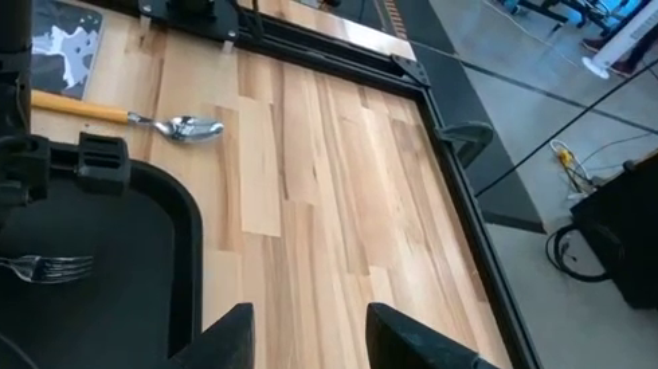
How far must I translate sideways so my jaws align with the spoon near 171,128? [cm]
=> Left 12.4 cm
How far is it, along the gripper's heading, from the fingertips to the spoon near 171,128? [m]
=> 0.389 m
